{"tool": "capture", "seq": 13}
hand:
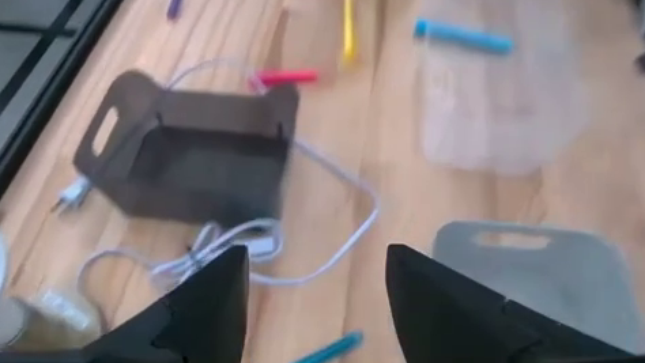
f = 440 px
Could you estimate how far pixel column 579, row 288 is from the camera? Approximately 38.6 cm.
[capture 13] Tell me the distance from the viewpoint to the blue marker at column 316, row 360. Approximately 36.5 cm.
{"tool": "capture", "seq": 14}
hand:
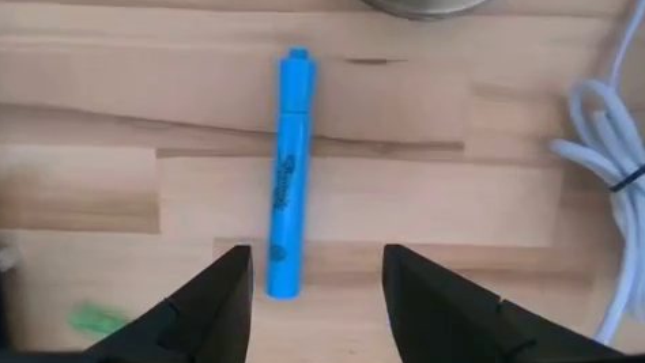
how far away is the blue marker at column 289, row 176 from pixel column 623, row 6 Approximately 17.3 cm.
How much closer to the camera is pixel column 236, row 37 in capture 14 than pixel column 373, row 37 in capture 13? 39.4 cm.
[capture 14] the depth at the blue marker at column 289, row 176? Approximately 20.8 cm.
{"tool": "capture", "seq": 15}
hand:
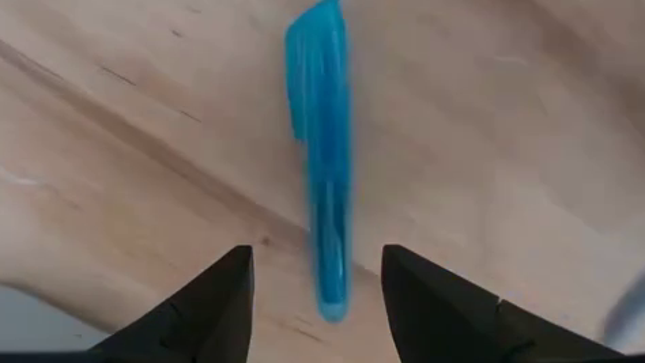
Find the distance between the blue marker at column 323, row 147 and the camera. Approximately 11.2 cm.
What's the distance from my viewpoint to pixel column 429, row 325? Approximately 8.2 cm.
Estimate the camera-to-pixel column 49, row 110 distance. Approximately 11.3 cm.
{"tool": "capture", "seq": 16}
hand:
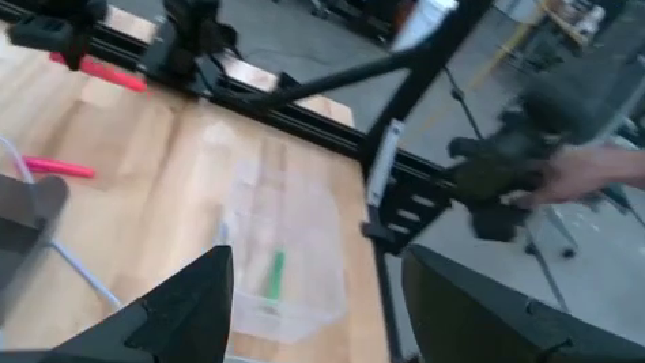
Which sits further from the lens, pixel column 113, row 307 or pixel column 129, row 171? Pixel column 129, row 171.
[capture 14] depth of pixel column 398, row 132 Approximately 22.3 cm.
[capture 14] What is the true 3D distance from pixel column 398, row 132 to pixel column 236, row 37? Approximately 9.1 cm.
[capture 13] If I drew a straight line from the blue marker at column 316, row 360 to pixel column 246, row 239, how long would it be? Approximately 12.2 cm.
